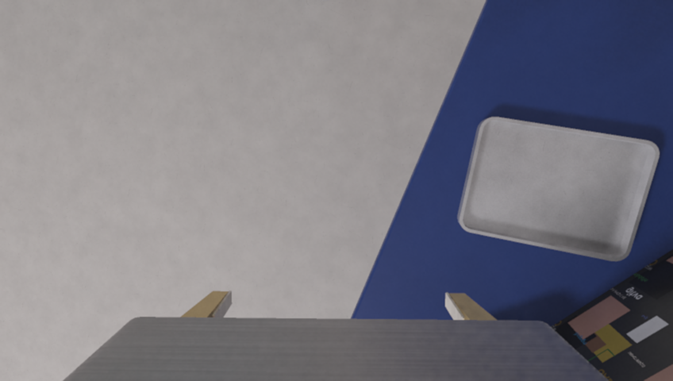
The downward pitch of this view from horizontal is 77 deg.
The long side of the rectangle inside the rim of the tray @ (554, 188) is 11.5 centimeters.
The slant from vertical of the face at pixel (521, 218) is 90 deg.
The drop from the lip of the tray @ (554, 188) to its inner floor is 0.9 centimeters.
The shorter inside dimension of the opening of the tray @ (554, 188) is 8.3 centimeters.
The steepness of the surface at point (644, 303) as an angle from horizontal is 90 deg.
